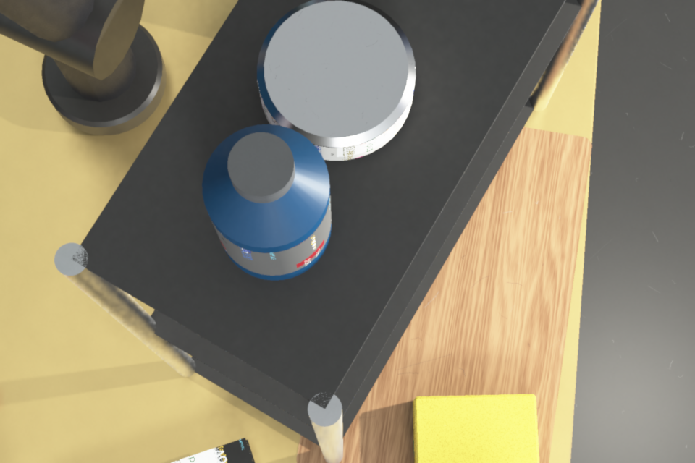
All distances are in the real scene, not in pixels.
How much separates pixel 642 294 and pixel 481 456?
0.94m

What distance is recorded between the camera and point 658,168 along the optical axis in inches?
81.55

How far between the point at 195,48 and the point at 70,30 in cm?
25.0

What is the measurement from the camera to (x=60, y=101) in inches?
48.37

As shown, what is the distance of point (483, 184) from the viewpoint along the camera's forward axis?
1240mm

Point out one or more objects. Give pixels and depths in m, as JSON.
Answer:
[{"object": "bottle", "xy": [269, 200], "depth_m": 0.586}]

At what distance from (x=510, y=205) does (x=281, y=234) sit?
66.5 centimetres

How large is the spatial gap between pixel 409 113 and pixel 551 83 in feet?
1.62

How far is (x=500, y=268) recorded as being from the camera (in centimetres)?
122.9

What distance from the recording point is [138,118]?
123.9 cm

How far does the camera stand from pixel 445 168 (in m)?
0.71

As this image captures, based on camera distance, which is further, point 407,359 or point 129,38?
point 407,359

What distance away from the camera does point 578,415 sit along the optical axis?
198.6 cm

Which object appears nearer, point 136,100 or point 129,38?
point 129,38

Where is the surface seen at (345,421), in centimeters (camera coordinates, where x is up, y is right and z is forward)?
(-17.6, -0.2, 119.1)

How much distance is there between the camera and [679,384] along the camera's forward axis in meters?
2.00

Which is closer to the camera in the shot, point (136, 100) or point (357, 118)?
point (357, 118)

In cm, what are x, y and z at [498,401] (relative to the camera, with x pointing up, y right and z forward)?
(-15.4, 13.7, 116.7)
